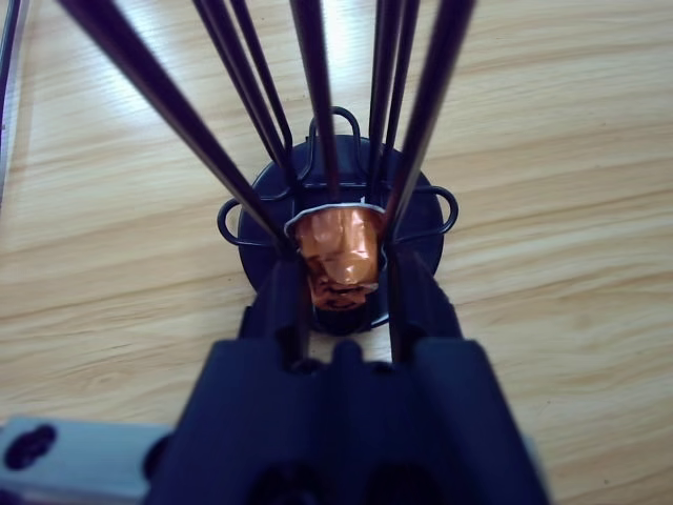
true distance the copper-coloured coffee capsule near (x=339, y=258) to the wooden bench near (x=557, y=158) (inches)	6
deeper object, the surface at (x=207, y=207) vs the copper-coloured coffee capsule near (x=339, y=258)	surface at (x=207, y=207)
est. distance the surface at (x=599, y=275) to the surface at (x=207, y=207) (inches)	9
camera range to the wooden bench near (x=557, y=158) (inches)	7
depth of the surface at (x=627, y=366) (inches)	6
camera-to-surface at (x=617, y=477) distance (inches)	6
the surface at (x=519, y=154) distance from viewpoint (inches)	7
